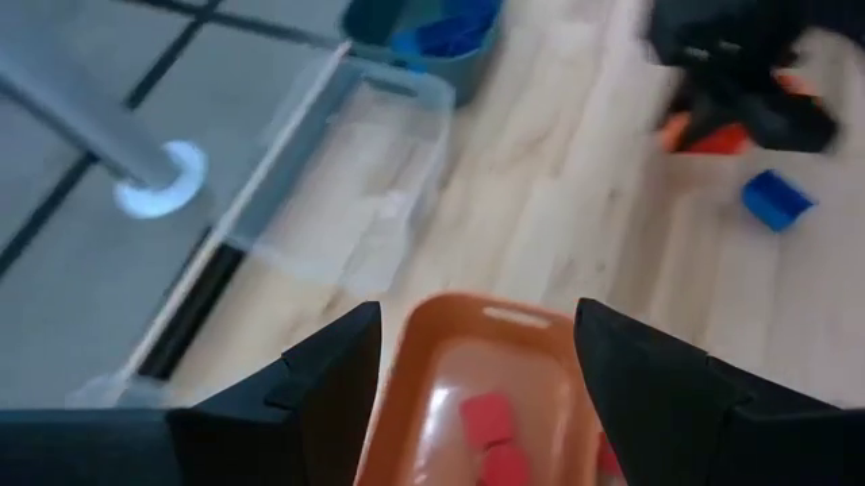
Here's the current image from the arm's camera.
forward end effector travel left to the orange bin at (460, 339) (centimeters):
21.5
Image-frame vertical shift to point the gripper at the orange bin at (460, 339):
down
